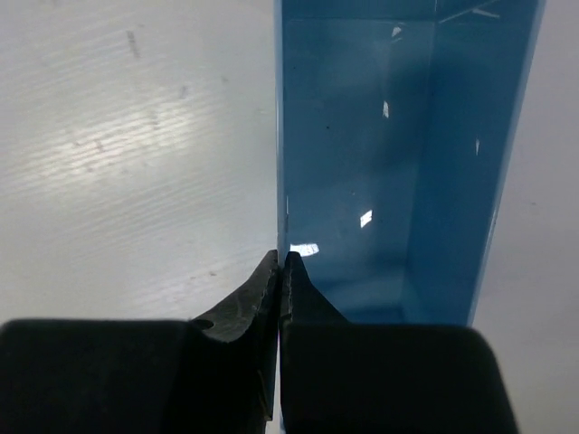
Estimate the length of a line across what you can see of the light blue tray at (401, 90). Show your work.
True size ~ 10.1 cm
Opposite edges: (279, 162), (507, 162)
Apparent size = 507 - 279 = 228 px
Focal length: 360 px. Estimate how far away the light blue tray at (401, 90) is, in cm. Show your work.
Distance from the camera = focal length * true size / apparent size = 360 * 10.1 / 228 = 15.9 cm
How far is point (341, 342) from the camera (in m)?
0.032
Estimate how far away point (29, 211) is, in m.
0.183
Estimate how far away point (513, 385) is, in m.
0.252
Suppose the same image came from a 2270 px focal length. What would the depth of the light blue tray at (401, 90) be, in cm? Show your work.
Distance from the camera = focal length * true size / apparent size = 2270 * 10.1 / 228 = 100.6 cm
